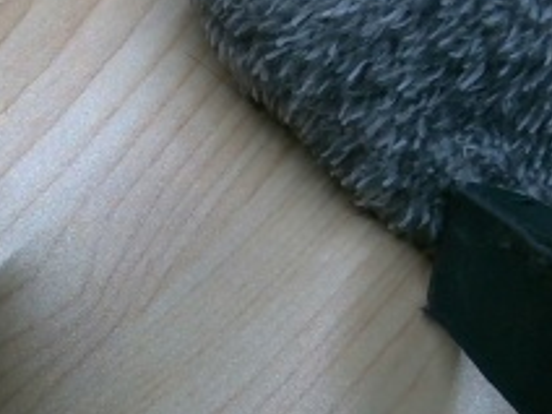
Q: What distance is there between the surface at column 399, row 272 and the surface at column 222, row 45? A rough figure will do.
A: 6cm
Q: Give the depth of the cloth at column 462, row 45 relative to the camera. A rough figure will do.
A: 10cm
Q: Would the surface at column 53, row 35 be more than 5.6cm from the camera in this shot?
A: Yes
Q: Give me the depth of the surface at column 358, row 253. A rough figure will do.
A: 11cm
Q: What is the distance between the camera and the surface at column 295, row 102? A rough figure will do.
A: 11cm
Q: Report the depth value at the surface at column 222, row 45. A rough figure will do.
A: 11cm
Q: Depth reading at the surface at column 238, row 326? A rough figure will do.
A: 10cm
